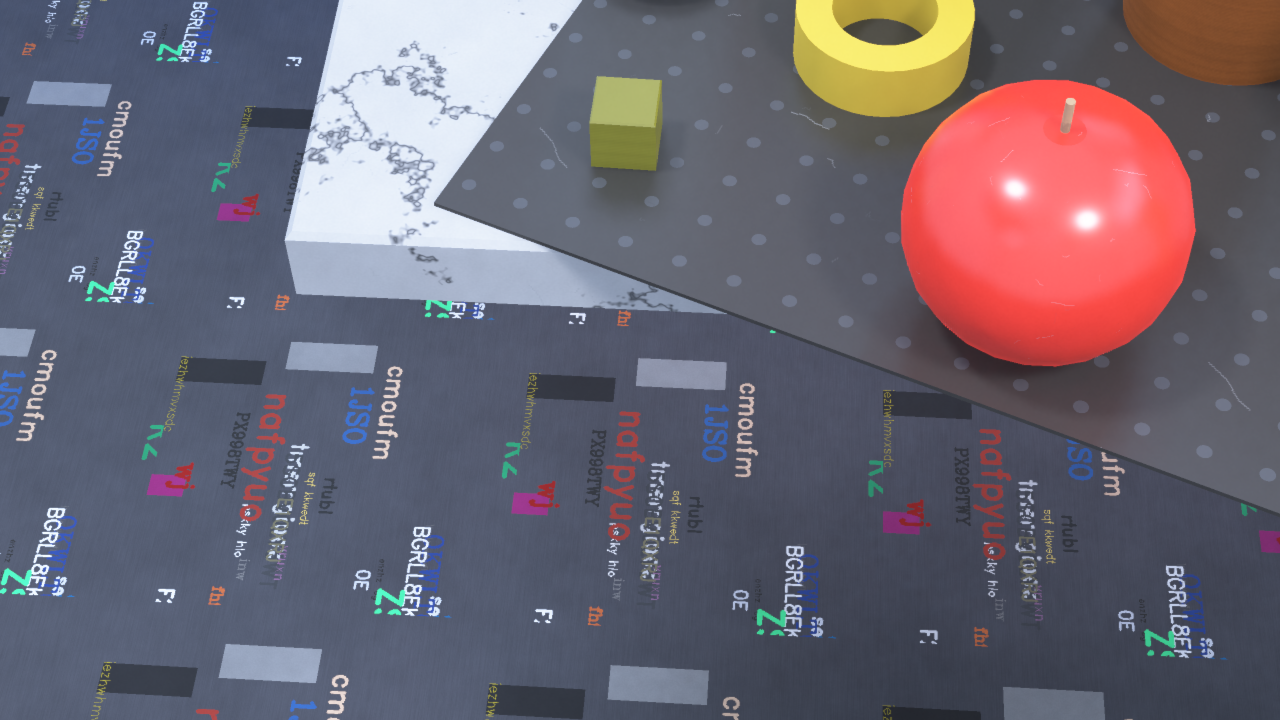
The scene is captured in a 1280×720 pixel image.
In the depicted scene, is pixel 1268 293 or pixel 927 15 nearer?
pixel 1268 293

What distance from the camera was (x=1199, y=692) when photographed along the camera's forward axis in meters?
1.284

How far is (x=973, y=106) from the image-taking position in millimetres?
563

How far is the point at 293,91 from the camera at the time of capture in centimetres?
160.4

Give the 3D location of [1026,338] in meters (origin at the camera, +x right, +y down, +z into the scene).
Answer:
(0.099, -0.006, 0.552)

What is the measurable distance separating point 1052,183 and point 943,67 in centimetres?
11.0

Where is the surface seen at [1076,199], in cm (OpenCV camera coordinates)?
(10.9, -4.0, 53.6)

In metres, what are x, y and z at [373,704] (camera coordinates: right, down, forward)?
(-0.159, 0.206, 1.286)

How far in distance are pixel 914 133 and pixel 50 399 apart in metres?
0.924

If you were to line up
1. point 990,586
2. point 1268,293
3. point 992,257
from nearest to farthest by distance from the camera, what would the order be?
point 992,257 → point 1268,293 → point 990,586

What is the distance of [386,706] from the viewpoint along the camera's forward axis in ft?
4.217

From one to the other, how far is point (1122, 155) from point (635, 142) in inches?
5.85

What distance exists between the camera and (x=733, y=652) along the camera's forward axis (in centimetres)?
130.5

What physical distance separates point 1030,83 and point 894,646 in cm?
78.3

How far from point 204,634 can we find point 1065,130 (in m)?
0.889

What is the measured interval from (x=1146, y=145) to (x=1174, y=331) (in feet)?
0.225

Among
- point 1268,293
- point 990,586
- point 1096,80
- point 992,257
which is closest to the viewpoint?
point 992,257

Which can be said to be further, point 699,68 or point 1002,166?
point 699,68

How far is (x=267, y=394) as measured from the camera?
4.692ft

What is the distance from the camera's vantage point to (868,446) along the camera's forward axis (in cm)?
139.7

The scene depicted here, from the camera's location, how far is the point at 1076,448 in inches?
54.89

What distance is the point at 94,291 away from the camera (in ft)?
4.878
